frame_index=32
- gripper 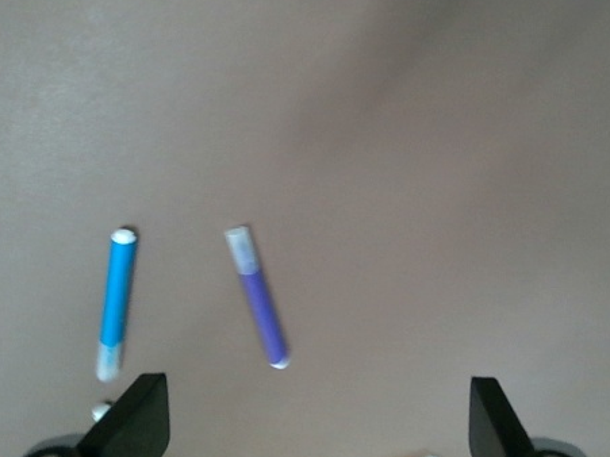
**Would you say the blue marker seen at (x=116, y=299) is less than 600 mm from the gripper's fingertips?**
Yes

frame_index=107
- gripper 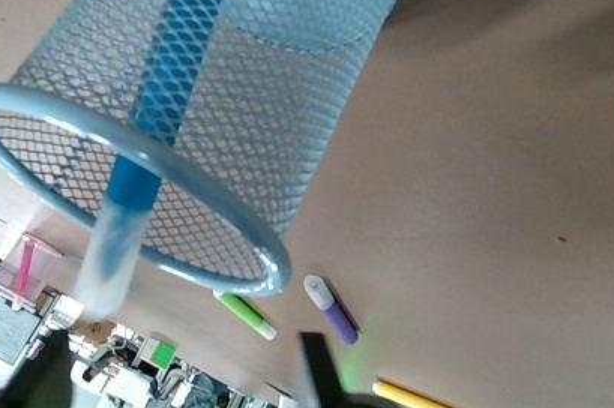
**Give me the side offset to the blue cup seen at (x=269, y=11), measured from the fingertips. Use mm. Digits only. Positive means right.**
+21

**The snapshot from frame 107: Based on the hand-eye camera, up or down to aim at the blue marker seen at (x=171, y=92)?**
up

